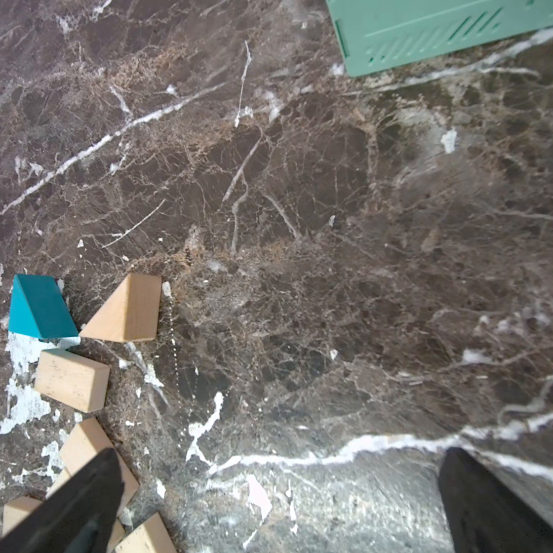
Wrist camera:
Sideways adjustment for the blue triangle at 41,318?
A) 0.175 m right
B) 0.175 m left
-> B)
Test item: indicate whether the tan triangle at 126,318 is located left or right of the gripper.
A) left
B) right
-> A)
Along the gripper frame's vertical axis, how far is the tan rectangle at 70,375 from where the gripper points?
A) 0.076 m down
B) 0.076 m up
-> A)
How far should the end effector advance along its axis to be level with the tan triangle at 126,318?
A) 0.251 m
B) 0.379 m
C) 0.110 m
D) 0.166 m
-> C)
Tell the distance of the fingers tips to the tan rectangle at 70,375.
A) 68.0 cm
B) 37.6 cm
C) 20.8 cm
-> C)
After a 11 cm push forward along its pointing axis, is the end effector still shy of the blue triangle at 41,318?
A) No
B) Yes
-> B)
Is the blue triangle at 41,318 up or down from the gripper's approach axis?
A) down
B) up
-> A)
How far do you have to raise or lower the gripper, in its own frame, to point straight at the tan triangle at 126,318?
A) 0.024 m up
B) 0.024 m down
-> B)
